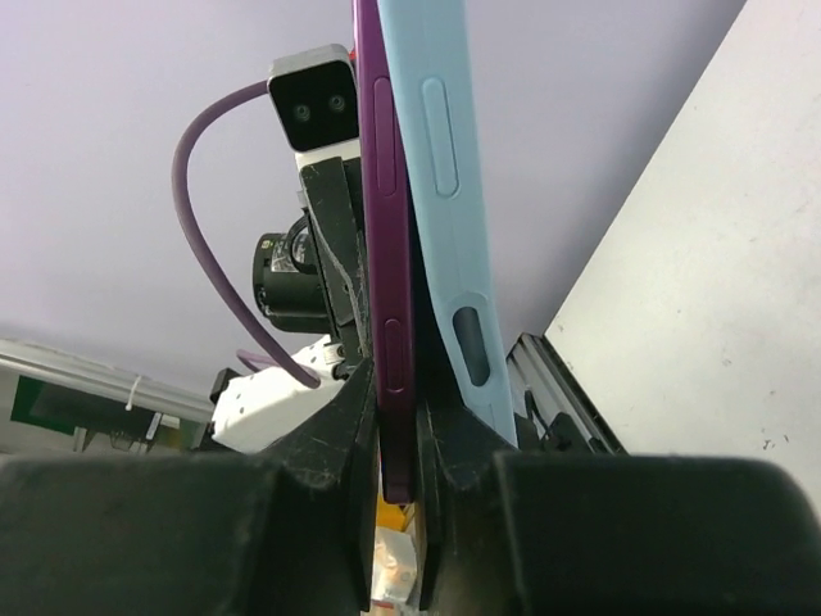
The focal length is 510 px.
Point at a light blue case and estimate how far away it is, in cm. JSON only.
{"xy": [423, 31], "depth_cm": 7.7}
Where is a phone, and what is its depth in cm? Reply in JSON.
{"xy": [386, 198], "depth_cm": 9.4}
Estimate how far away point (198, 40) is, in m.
0.582
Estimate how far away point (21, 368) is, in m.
0.713
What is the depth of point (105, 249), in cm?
67.8
